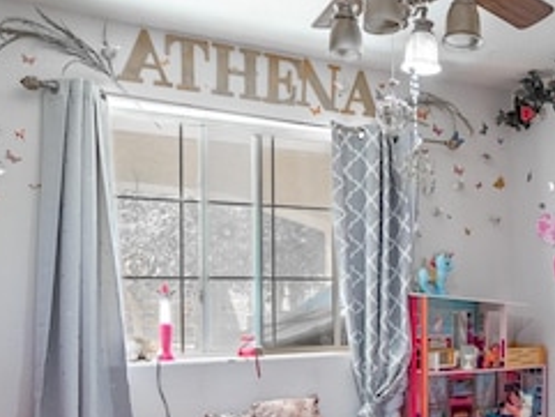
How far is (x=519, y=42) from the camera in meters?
3.40

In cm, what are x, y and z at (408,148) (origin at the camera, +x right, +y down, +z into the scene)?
(71, -32, 379)

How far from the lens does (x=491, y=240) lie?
4.09 metres

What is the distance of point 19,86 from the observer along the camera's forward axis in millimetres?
3439

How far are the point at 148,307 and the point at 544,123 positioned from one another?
7.78 feet

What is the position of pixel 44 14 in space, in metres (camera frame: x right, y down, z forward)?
(-0.94, -0.80, 3.49)

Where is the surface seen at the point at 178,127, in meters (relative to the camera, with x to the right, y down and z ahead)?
(-0.45, -0.38, 3.79)

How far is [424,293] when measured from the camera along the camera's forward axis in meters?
3.73

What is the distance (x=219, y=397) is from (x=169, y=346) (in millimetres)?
351

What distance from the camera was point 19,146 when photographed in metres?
3.42

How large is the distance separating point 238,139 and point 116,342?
1.20 metres

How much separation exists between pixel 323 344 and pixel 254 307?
438 millimetres

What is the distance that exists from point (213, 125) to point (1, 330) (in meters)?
1.36

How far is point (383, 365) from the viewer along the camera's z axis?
11.9 ft

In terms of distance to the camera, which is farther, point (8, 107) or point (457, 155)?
point (457, 155)

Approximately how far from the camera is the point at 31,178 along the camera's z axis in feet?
11.2

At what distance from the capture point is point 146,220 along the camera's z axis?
3.68m

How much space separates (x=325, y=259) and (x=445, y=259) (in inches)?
26.2

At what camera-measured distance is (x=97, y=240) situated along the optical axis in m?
3.37
